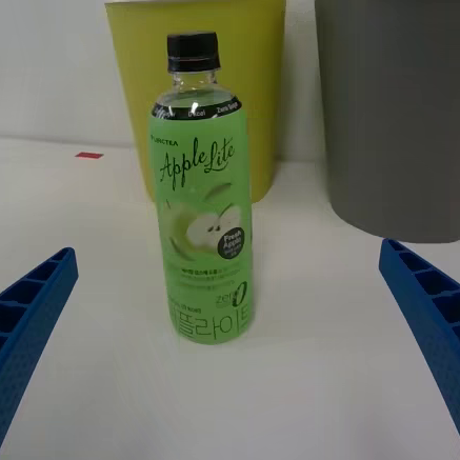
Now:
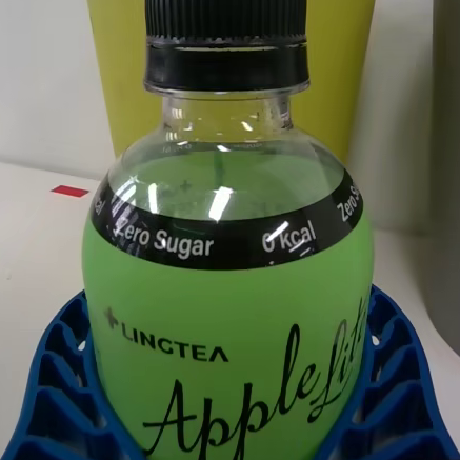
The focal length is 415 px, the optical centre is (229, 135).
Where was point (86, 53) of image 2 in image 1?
[96, 51]
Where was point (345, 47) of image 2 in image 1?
[264, 44]
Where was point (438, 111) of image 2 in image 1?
[321, 78]
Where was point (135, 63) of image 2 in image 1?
[144, 60]
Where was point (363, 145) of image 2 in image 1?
[296, 106]
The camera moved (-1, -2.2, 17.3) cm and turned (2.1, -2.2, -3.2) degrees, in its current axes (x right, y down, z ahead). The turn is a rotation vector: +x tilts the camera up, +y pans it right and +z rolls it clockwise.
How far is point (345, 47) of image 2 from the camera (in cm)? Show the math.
Match in image 1: (264, 44)
Lens distortion: small
Without the rotation = (264, 44) rotated by (-2.1, 2.2, 3.2) degrees = (284, 62)
Disparity in x = 284 − 345 = -61 px
Pixels from centre = 284 − 229 = 55 px
Depth = (focal length × move right − pixels from centre × move ahead) / disparity = (415 × (-1) − 55 × 17.3) / (-61) = (-415 − 951.5) / (-61) = -1366.5 / (-61) = 22.4 cm
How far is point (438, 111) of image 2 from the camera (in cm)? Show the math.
Match in image 1: (321, 78)
Lens distortion: small
Without the rotation = (321, 78) rotated by (-2.1, 2.2, 3.2) degrees = (340, 99)
Disparity in x = 340 − 438 = -98 px
Pixels from centre = 340 − 229 = 111 px
Depth = (focal length × move right − pixels from centre × move ahead) / disparity = (415 × (-1) − 111 × 17.3) / (-98) = (-415 − 1920.3) / (-98) = -2335.3 / (-98) = 23.8 cm
